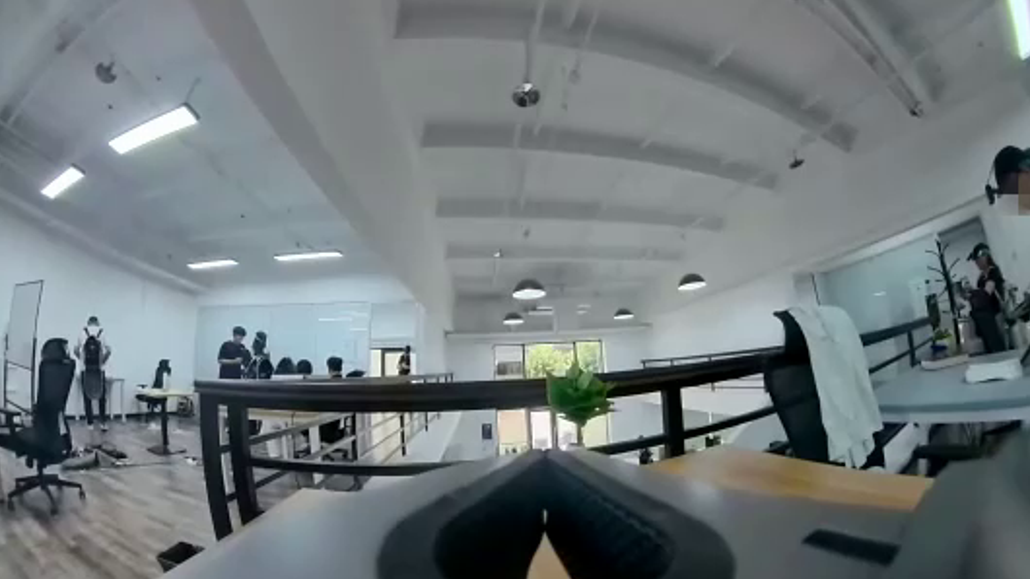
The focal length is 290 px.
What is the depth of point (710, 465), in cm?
67.0
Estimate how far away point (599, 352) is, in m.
6.378
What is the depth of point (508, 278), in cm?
630.3
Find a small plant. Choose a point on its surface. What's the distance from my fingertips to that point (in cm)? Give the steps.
Where the fingertips would meet: pixel (555, 437), depth ≈ 11.0 cm
Small plant: pixel (578, 387), depth ≈ 54.6 cm
Ahead = object depth - fingertip depth = 54.6 - 11.0 = 43.6 cm
Right of the fingertips ≈ 7.4 cm
Down from the fingertips ≈ 11.0 cm
Distance = √(ahead² + right² + down²) = √(43.6² + 7.4² + 11.0²) = 45.6 cm
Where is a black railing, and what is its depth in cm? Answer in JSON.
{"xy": [304, 387], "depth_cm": 71.6}
